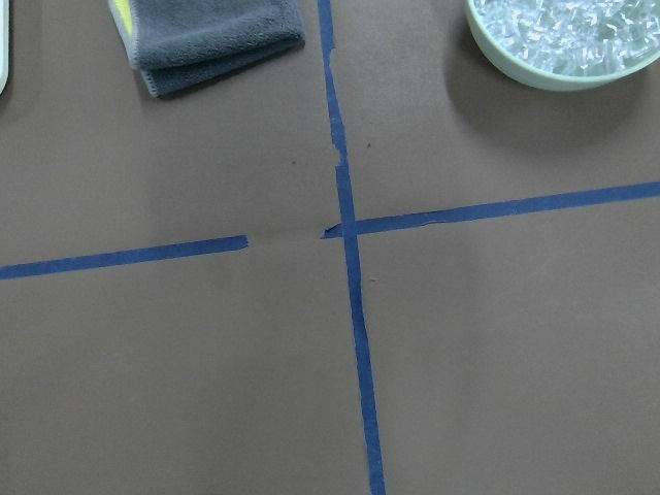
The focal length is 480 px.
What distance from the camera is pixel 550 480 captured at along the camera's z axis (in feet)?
1.005

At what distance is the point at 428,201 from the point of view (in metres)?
0.331

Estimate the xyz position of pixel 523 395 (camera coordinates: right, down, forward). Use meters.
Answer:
(0.126, 0.098, 0.313)

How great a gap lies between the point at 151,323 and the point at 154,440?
80 mm

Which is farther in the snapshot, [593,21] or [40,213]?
[40,213]

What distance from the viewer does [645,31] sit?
11.38 inches

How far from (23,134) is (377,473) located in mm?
356

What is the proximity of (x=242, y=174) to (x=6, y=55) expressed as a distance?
0.209 metres

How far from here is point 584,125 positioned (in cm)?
32.8

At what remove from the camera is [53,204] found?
35.2 centimetres

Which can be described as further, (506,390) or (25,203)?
(25,203)

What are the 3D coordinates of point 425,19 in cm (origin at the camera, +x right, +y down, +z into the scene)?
(6.8, -16.4, 34.4)

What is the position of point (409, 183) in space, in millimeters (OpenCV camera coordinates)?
(55, -44, 333)

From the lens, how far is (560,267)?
31.9 centimetres

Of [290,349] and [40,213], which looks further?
[40,213]

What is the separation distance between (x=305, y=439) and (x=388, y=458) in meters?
0.056

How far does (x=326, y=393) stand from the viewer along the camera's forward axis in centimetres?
32.3

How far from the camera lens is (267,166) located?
0.342 meters

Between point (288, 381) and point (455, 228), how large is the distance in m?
0.155

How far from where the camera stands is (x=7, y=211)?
35.4 cm

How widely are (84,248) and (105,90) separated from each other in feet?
0.393
